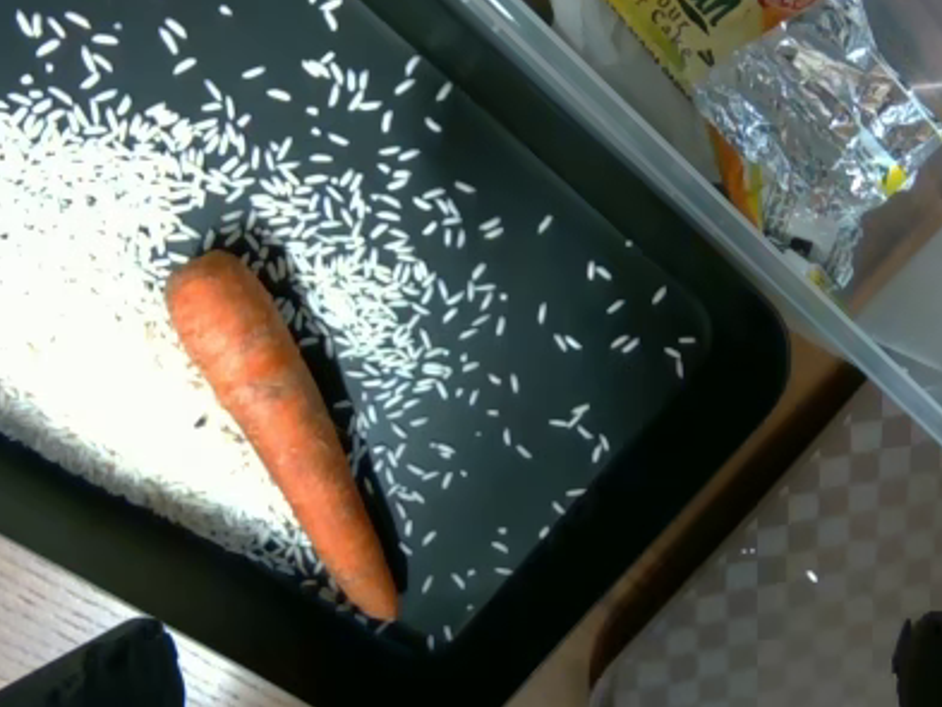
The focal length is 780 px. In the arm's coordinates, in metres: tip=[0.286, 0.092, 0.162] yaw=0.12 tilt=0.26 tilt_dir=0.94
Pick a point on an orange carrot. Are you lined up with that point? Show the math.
Orange carrot: at (226, 319)
Where the gripper would land: (438, 348)
Error right in the image ≈ -0.061 m
Error up in the image ≈ 0.015 m
Image right, in the arm's axes = (cos(yaw), sin(yaw)) = (cos(0.12), sin(0.12)) = (0.993, 0.120)
Image up, in the arm's axes = (-sin(yaw), cos(yaw)) = (-0.120, 0.993)
Move = error right × image right + error up × image up = -0.061 × (0.993, 0.120) + 0.015 × (-0.120, 0.993) = (-0.062, 0.008) m
Goal = tip + move = (0.286, 0.092) + (-0.062, 0.008) = (0.224, 0.100) m
Length of the move = √((-0.062)² + 0.008²) = 0.063 m
Lined up (within 0.02 m)? 0.063 ≥ 0.02, so no
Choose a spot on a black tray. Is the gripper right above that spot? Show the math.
Black tray: at (418, 696)
Where the gripper would land: (438, 348)
Error right in the image ≈ -0.010 m
Error up in the image ≈ -0.128 m
Image right, in the arm's axes = (cos(yaw), sin(yaw)) = (cos(0.12), sin(0.12)) = (0.993, 0.120)
Image up, in the arm's axes = (-sin(yaw), cos(yaw)) = (-0.120, 0.993)
Move = error right × image right + error up × image up = -0.010 × (0.993, 0.120) + (-0.128) × (-0.120, 0.993) = (0.005, -0.128) m
Goal = tip + move = (0.286, 0.092) + (0.005, -0.128) = (0.291, -0.036) m
Length of the move = √(0.005² + (-0.128)²) = 0.128 m
Lined up (within 0.02 m)? 0.128 ≥ 0.02, so no
